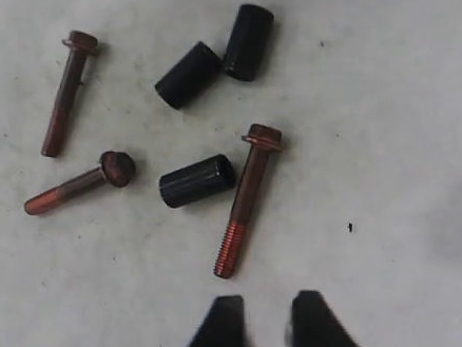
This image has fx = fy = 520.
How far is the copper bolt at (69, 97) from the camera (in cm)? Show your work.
True span ≈ 6.7 cm
Endpoints: (59, 152), (82, 32)
Apparent span = √((82 − 59)² + (152 − 32)²) = 122 px
Distance from the camera = focal length × true span / apparent span = 520 × 6.7 / 122 = 28.6 cm
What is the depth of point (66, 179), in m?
0.284
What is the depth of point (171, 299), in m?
0.249
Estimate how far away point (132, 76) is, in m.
0.276
